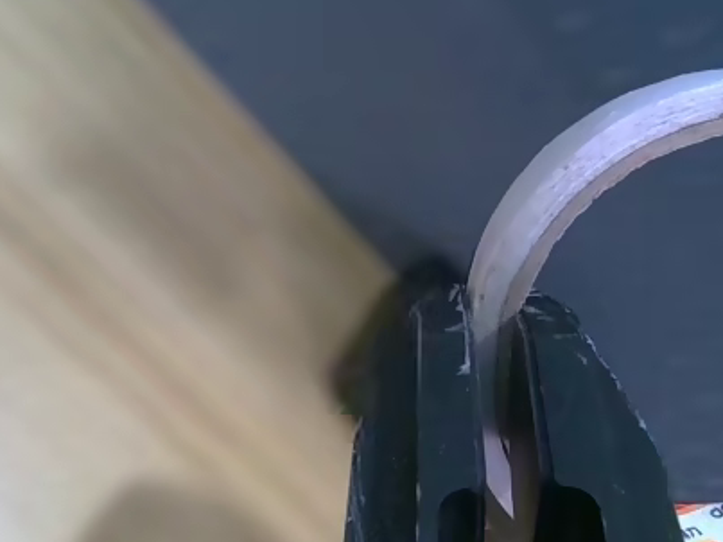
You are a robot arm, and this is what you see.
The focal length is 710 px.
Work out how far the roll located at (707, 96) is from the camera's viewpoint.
0.094 m

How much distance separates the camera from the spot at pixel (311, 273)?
0.294 m

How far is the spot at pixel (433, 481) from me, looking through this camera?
0.076 m

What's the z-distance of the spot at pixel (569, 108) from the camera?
0.255 m

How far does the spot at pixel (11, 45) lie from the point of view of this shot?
0.251 m

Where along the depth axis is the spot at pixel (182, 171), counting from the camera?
0.275 m

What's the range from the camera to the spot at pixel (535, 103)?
0.259 m

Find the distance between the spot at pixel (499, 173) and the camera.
0.280 m

